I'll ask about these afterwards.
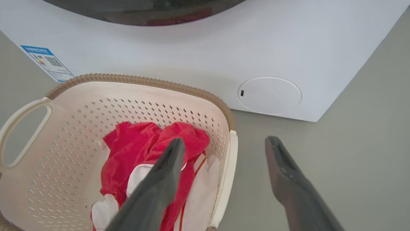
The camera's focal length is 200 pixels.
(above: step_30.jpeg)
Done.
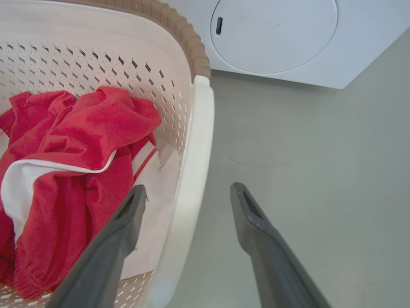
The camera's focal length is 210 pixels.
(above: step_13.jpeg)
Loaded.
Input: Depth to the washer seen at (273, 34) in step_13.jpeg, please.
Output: Somewhere near 9.2 inches.
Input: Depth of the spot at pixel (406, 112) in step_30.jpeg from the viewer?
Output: About 16.0 inches.
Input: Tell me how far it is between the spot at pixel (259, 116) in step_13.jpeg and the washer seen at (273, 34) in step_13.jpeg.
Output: Roughly 3.6 inches in a straight line.
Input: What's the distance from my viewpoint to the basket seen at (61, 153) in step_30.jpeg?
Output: 14.5 inches.
